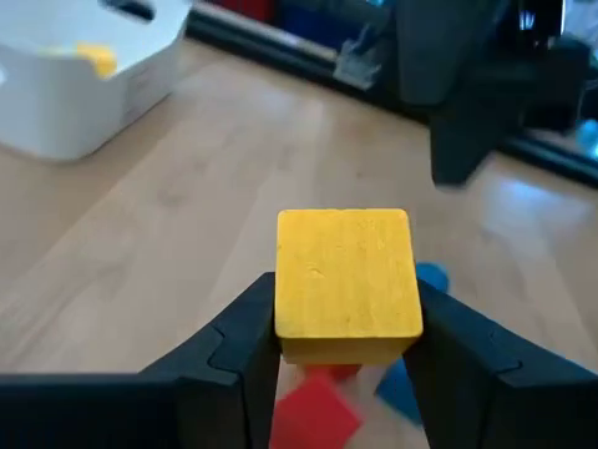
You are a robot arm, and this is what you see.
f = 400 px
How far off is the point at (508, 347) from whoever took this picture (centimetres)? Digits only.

7

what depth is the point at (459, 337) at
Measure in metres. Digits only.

0.07

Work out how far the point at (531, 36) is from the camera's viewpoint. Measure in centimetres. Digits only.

16

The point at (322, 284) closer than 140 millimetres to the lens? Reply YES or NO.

YES

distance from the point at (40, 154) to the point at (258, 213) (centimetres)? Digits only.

15

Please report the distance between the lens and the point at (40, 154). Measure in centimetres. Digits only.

27

